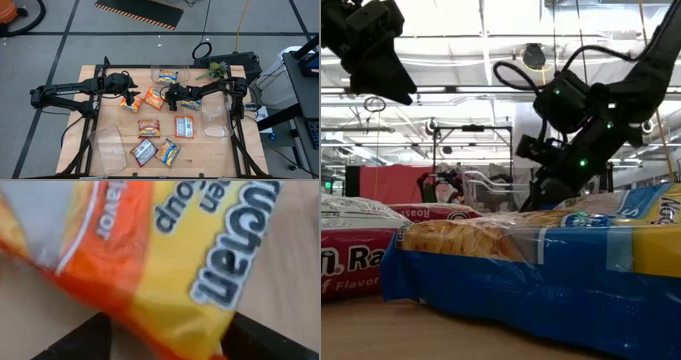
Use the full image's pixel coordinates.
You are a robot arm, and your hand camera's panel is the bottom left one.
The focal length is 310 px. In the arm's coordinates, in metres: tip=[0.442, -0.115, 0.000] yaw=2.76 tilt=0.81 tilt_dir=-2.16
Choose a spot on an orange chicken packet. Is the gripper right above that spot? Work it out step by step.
Orange chicken packet: at (143, 201)
Where the gripper would land: (165, 322)
Gap right in the image ≈ -0.013 m
Gap up in the image ≈ 0.030 m
Image right, in the arm's axes = (cos(yaw), sin(yaw)) = (cos(2.76), sin(2.76)) = (-0.928, 0.372)
Image up, in the arm's axes = (-sin(yaw), cos(yaw)) = (-0.372, -0.928)
Move = gap right · image right + gap up · image up = -0.013 · (-0.928, 0.372) + 0.030 · (-0.372, -0.928) = (0.001, -0.033) m
Goal = tip + move = (0.442, -0.115) + (0.001, -0.033) = (0.443, -0.148) m
Distance to move = √(0.001² + (-0.033)²) = 0.033 m
Lined up (within 0.02 m)? 0.033 ≥ 0.02, so no
